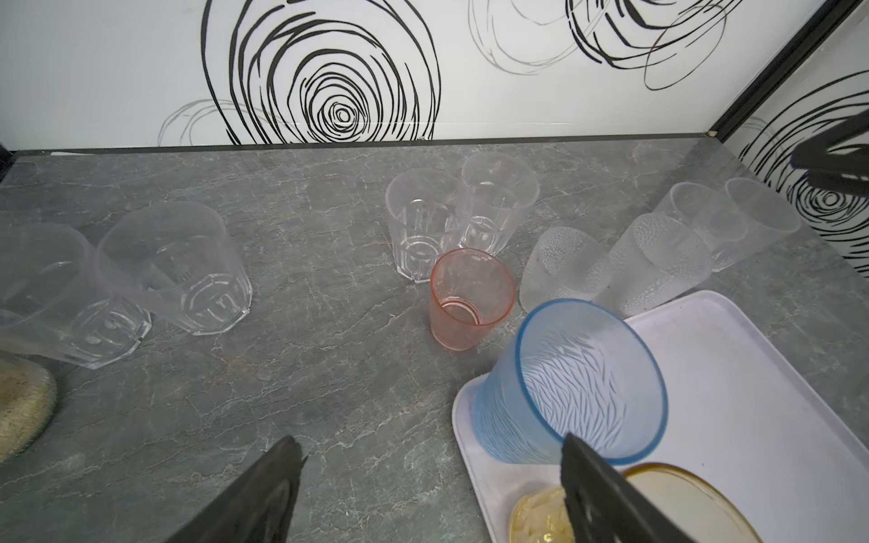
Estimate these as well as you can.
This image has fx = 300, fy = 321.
10 inches forward along the gripper axis — would that still leave it short of the tray at 756,432? Yes or no? no
The tray at 756,432 sideways from the fingers: how far in inches? right by 12.9 inches
